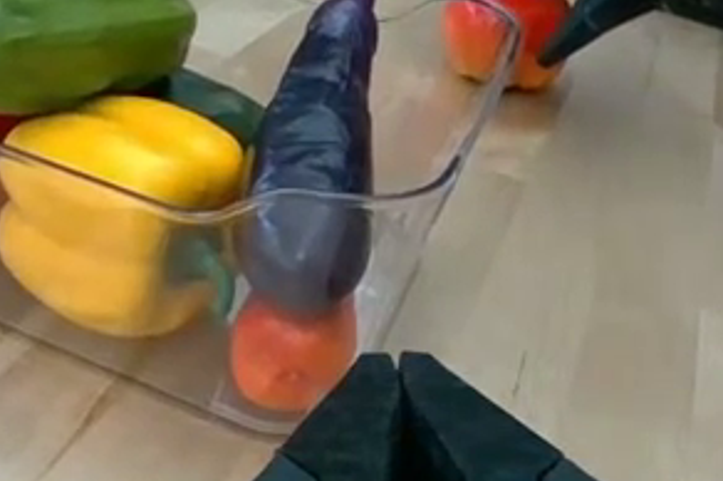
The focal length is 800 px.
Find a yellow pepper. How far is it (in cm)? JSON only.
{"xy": [122, 266], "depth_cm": 24.2}
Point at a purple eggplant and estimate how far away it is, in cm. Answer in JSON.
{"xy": [303, 241], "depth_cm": 22.3}
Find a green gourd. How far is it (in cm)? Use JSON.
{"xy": [45, 21], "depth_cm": 23.7}
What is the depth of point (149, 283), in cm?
24.4
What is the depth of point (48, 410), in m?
0.257
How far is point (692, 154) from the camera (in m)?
0.476
